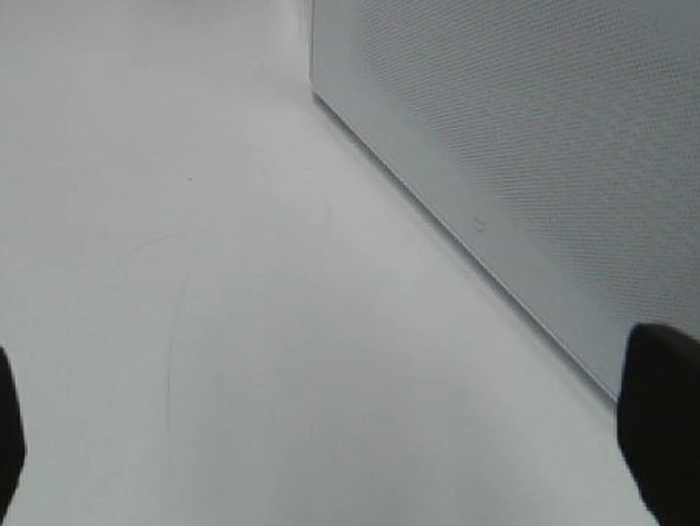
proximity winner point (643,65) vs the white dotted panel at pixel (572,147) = point (643,65)
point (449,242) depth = 47.2 cm
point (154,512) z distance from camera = 36.2 cm
